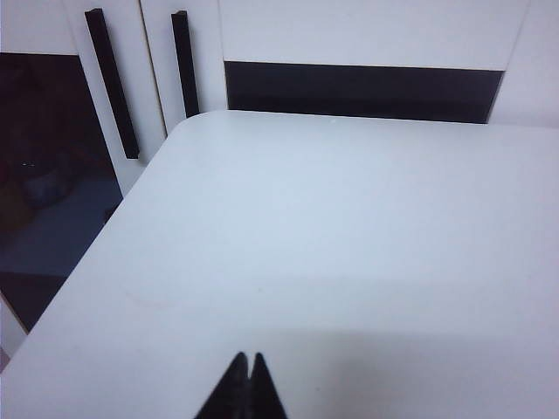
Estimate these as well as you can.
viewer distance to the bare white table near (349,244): 24 centimetres
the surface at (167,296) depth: 20 centimetres
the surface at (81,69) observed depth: 39 centimetres
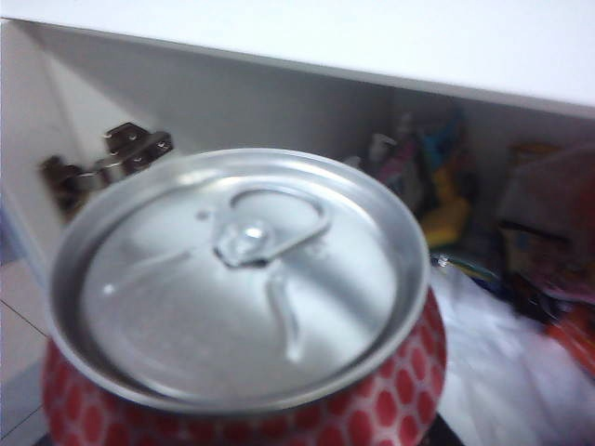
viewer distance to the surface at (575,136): 61 centimetres
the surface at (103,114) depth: 33 centimetres
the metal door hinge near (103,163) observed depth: 34 centimetres
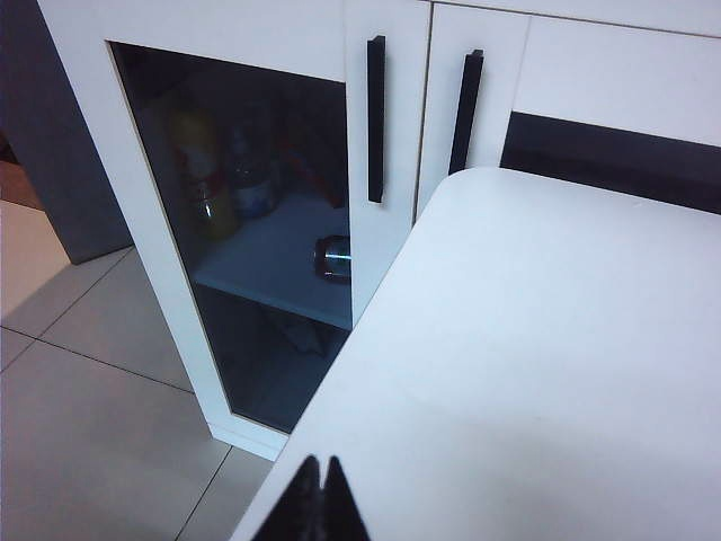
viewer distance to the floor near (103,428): 109 centimetres
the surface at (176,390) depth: 116 centimetres
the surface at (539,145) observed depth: 40 centimetres
